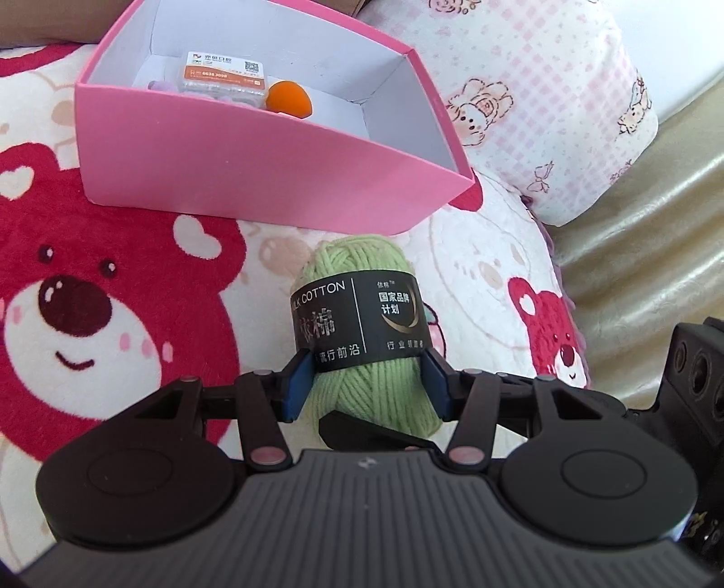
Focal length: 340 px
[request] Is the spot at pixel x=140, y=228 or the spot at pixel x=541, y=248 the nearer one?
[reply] the spot at pixel x=140, y=228
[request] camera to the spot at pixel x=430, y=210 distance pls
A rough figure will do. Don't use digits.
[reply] twenty-nine centimetres
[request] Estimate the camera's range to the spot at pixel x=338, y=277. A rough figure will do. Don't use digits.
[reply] fifteen centimetres
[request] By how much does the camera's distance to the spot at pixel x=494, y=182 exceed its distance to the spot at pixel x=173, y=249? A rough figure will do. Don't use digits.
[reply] thirty-three centimetres
